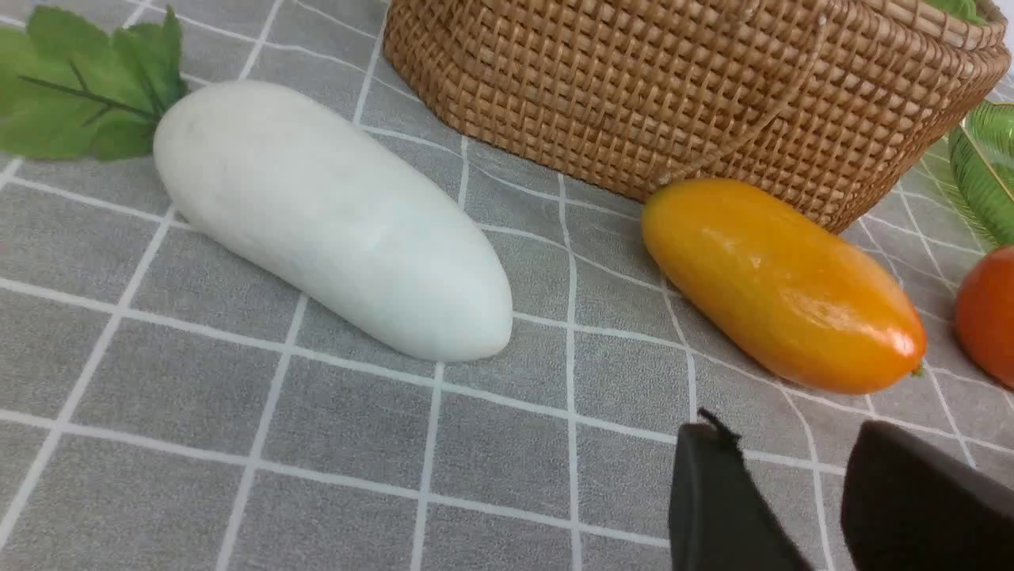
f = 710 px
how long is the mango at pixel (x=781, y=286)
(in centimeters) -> roughly 11.8 cm
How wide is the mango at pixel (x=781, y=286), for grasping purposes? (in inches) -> roughly 2.2 in
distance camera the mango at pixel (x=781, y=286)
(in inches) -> roughly 10.3 in
